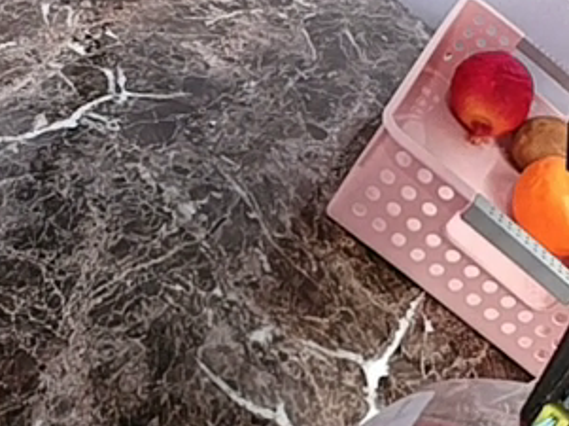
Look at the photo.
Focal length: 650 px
[INFO] the spot at pixel 554,390 camera range: 15 cm.
[INFO] the spot at pixel 290,220 camera distance: 38 cm.
[INFO] less depth (the spot at pixel 556,190 vs the spot at pixel 244,292): The spot at pixel 244,292.
[INFO] the spot at pixel 155,63 distance to camera: 42 cm.
